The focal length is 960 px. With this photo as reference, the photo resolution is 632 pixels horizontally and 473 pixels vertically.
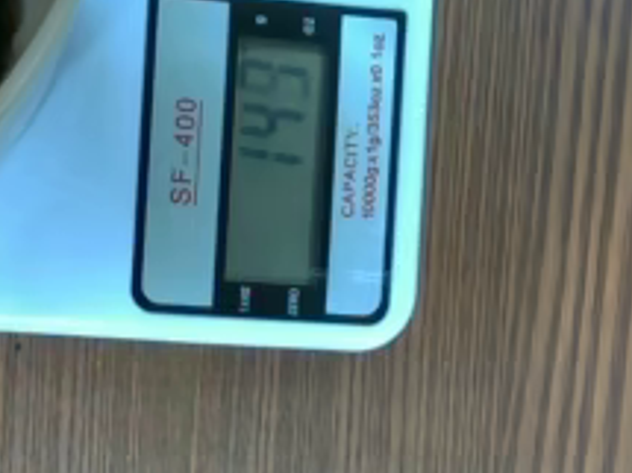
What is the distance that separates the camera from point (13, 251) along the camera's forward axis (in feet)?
0.62

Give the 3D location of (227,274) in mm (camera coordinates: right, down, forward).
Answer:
(-19, 8, 200)

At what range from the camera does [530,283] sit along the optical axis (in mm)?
230

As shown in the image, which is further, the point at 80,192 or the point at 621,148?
the point at 621,148

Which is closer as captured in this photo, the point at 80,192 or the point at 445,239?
the point at 80,192

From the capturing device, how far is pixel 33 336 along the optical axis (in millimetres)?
211

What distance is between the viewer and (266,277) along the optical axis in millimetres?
202

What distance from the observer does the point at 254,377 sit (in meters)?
0.22

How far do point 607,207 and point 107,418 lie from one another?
126 mm

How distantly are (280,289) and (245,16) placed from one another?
5.8 cm

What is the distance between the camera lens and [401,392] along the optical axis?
0.22m

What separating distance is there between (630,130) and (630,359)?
5.4 centimetres

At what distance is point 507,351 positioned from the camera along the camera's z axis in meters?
0.23

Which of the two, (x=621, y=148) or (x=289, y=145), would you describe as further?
(x=621, y=148)

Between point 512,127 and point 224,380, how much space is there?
0.291 feet

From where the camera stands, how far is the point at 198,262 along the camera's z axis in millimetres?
199

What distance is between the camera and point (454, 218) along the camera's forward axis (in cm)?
22.8

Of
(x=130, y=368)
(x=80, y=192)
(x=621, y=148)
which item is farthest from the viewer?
(x=621, y=148)

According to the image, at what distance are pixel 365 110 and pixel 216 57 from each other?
0.03 m

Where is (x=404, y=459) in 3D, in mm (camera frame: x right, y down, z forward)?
(20, 52, 223)

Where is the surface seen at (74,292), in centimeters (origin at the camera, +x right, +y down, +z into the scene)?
(-5.0, 1.1, 19.2)

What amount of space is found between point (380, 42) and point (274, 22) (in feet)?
0.08

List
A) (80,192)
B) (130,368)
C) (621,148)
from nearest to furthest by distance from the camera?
(80,192), (130,368), (621,148)
